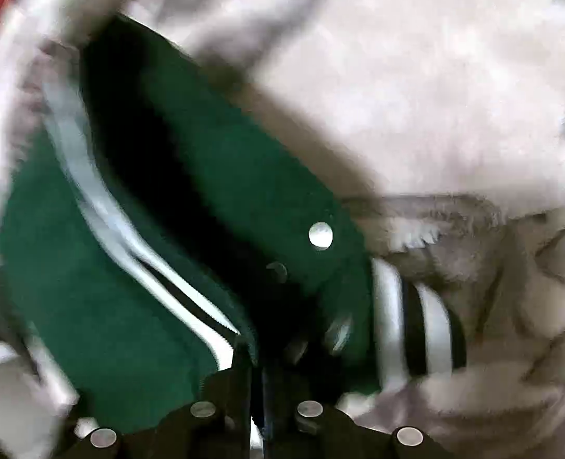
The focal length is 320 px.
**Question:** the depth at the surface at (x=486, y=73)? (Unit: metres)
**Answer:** 0.15 metres

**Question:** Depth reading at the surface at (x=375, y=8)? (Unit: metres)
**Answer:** 0.17 metres

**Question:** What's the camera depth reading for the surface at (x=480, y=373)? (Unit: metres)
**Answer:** 0.18 metres

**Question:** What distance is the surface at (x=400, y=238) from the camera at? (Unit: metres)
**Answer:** 0.19 metres

